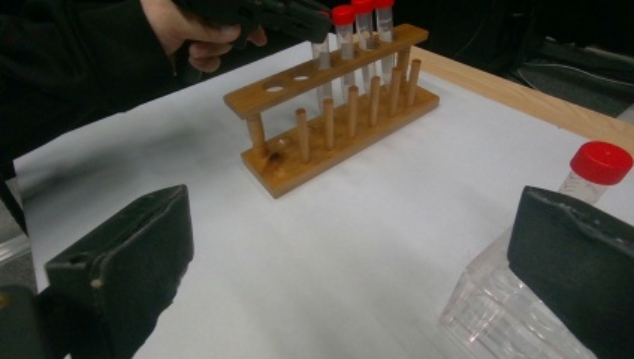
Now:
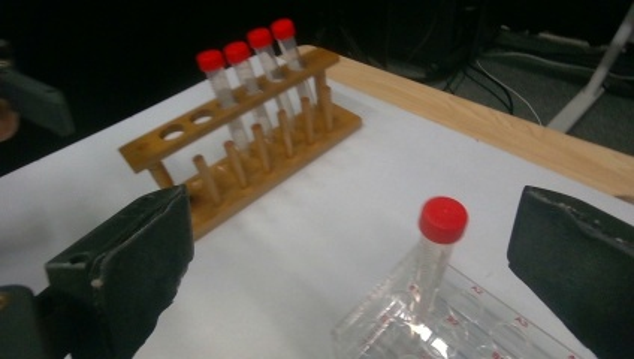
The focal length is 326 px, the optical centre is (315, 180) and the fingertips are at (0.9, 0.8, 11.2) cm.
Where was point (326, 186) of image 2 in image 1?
[408, 156]
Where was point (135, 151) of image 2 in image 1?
[240, 99]
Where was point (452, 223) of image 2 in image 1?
[618, 163]
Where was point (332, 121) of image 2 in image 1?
[414, 97]
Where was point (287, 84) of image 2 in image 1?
[376, 55]
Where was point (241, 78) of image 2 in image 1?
[339, 42]
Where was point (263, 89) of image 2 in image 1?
[356, 56]
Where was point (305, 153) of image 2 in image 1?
[386, 124]
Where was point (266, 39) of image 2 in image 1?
[368, 6]
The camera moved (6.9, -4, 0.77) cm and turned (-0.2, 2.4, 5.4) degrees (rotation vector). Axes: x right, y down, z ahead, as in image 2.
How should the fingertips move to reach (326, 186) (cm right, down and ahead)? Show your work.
Match in image 1: (408, 156)
Lens distortion: small
With the camera's turn undone = (408, 156) rotated by (0.2, -2.4, -5.4) degrees = (391, 147)
Disparity in x = 391 − 326 = 65 px
Pixels from centre = 391 − 315 = 76 px
Depth = (focal length × move right − pixels from centre × move ahead) / disparity = (326 × 6.9 − 76 × 0.77) / 65 = (2249.4 − 58.52) / 65 = 2190.88 / 65 = 33.7 cm
Right of the camera = (x − centre x) × depth / focal length = (326 − 315) × 33.7 / 326 = 1.1 cm
Down from the camera = (y − centre y) × depth / focal length = (186 − 180) × 33.7 / 326 = 0.6 cm
From the fingertips = (right, down, depth) − fingertips = (1.1, 0.6, 33.7) − (0.9, 0.8, 11.2) = (0.2, -0.2, 22.5) cm
Would the fingertips close on that exact spot? no
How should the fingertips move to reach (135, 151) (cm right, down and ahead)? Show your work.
Match in image 1: (240, 99)
Lens distortion: small
With the camera's turn undone = (240, 99) rotated by (0.2, -2.4, -5.4) degrees = (218, 105)
Disparity in x = 218 − 135 = 83 px
Pixels from centre = 218 − 315 = -97 px
Depth = (focal length × move right − pixels from centre × move ahead) / disparity = (326 × 6.9 − (-97) × 0.77) / 83 = (2249.4 − (-74.69)) / 83 = 2324.09 / 83 = 28.0 cm
Right of the camera = (x − centre x) × depth / focal length = (135 − 315) × 28.0 / 326 = -15.5 cm
Down from the camera = (y − centre y) × depth / focal length = (151 − 180) × 28.0 / 326 = -2.5 cm
From the fingertips = (right, down, depth) − fingertips = (-15.5, -2.5, 28.0) − (0.9, 0.8, 11.2) = (-16.4, -3.3, 16.8) cm
Would the fingertips close on that exact spot? no
